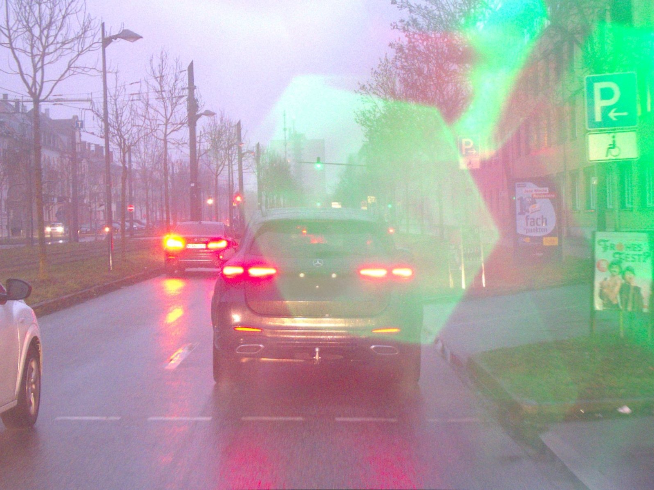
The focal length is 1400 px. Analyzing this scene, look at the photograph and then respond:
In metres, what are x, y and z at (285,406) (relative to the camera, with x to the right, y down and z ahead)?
(-0.34, 1.31, 11.44)

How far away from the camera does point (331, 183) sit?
1154cm

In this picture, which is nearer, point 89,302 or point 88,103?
point 89,302

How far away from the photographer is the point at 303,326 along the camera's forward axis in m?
11.5

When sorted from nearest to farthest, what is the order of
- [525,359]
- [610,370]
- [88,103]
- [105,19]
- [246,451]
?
1. [246,451]
2. [610,370]
3. [525,359]
4. [105,19]
5. [88,103]

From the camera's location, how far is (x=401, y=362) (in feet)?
37.5

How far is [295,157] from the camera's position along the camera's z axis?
1153 centimetres

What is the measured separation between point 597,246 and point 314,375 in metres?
4.90

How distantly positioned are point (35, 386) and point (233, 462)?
2.13 metres

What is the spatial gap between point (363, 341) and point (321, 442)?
34.9 inches

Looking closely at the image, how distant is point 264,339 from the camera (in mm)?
11486

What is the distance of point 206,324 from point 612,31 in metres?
6.18

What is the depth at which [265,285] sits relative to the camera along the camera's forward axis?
37.8 ft

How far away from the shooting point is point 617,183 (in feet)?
49.9

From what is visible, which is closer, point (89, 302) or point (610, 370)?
point (610, 370)

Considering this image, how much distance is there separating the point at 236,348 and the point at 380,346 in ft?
3.89

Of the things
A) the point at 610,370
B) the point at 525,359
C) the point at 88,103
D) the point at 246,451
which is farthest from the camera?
the point at 88,103

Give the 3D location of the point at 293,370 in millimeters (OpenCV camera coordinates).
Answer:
(-275, 1021, 11480)

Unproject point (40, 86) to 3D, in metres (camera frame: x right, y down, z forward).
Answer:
(-6.20, -3.41, 30.33)

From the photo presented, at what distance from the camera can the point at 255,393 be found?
11.5m

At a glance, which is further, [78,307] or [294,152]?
[78,307]

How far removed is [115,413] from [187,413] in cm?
59

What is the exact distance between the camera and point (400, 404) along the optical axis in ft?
37.6
